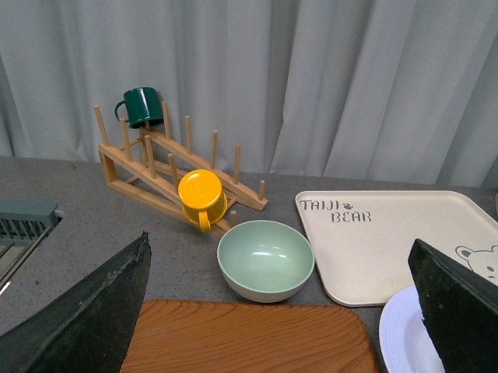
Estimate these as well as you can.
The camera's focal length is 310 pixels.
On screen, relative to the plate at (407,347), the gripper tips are higher.
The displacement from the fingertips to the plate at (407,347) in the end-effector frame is 7.0 in to the right, 10.8 in down and 5.6 in forward.
